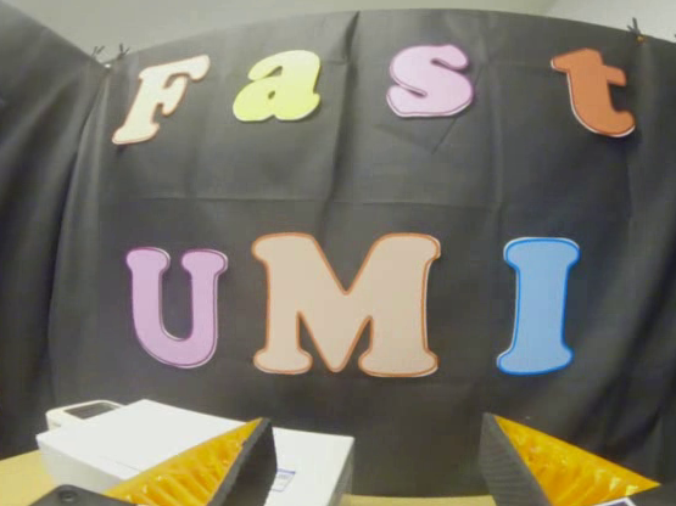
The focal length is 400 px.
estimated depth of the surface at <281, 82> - 34in.
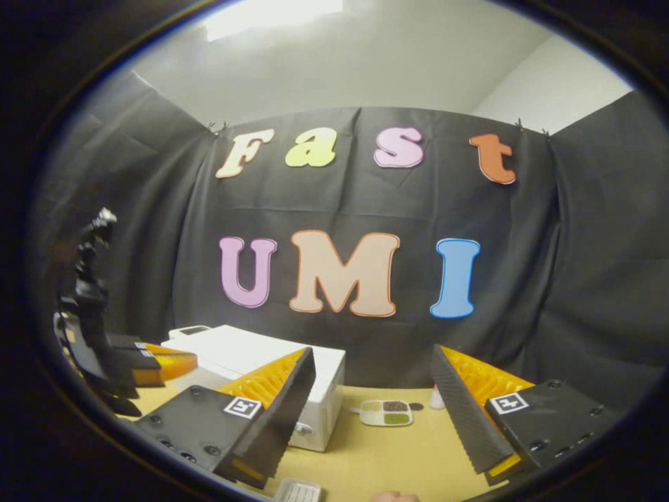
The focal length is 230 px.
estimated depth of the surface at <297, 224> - 31in.
